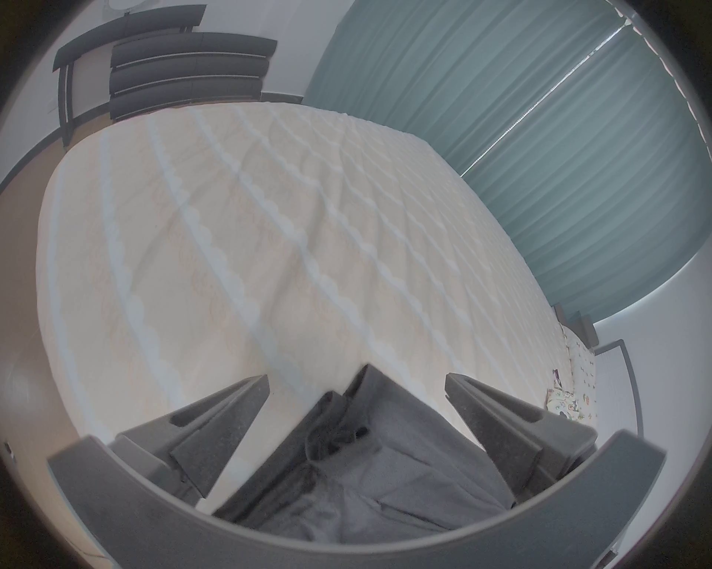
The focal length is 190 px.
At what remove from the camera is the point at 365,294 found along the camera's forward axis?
20.2cm

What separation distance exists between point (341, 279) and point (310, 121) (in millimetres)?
395

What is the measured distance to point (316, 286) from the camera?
0.178m

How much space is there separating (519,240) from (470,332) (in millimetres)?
1389

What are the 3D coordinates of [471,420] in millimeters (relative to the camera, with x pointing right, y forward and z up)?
(49, 62, -57)

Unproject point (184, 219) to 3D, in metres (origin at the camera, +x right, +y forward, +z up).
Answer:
(-0.157, 0.136, 0.060)

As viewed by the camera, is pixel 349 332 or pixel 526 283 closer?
pixel 349 332

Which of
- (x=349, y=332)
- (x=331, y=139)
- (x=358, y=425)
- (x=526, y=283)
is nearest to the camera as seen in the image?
(x=358, y=425)

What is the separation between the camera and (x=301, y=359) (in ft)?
0.470

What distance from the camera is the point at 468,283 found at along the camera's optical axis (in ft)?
1.103

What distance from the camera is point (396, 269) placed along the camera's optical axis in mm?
243

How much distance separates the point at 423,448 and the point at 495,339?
0.880 feet

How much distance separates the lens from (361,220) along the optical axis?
0.829 feet

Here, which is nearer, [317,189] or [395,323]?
[395,323]

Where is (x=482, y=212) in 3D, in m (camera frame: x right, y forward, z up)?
(0.585, 0.751, 0.328)

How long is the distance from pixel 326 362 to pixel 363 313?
62mm

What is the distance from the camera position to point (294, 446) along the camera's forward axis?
0.346 feet

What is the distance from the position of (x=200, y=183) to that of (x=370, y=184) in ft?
0.851

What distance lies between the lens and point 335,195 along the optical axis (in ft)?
0.823

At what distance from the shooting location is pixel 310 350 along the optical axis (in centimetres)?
15.0

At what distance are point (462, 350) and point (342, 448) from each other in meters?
0.209

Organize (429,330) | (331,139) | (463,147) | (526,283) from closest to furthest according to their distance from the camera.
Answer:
(429,330)
(331,139)
(526,283)
(463,147)

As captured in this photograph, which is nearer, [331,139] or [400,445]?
[400,445]
